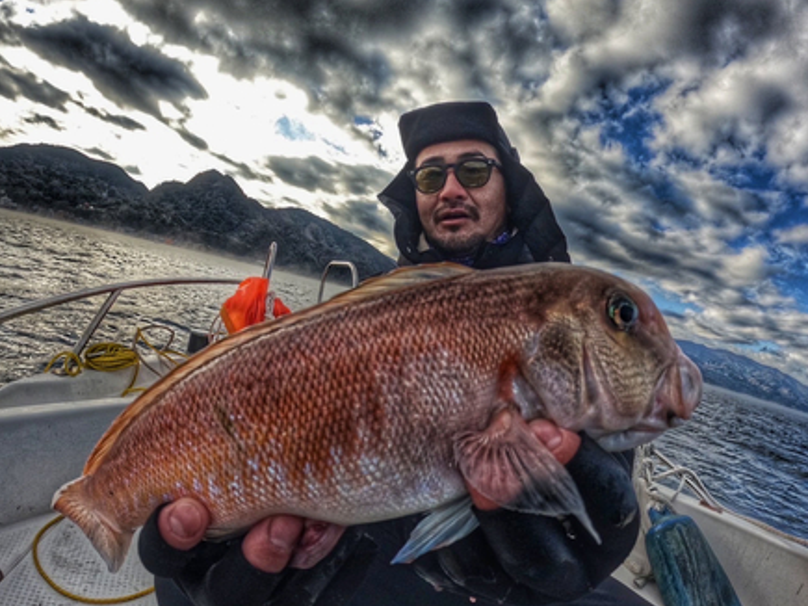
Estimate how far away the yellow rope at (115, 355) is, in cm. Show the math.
Endpoints: (44, 372), (173, 329)
True size ≈ 29.7 cm
Apparent size = sqrt((173 - 44)^2 + (372 - 329)^2) = 136 px
Focal length ≈ 400 px
Distance from the camera = focal length * true size / apparent size = 400 * 29.7 / 136 = 87.4 cm
